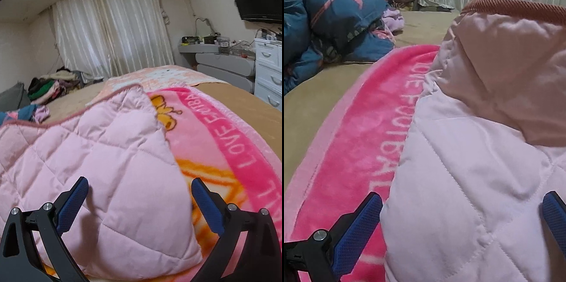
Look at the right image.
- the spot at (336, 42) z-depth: 502 mm
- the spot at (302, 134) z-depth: 310 mm
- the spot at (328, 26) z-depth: 438 mm
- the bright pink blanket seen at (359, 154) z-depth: 262 mm
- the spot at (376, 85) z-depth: 379 mm
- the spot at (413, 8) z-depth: 1904 mm
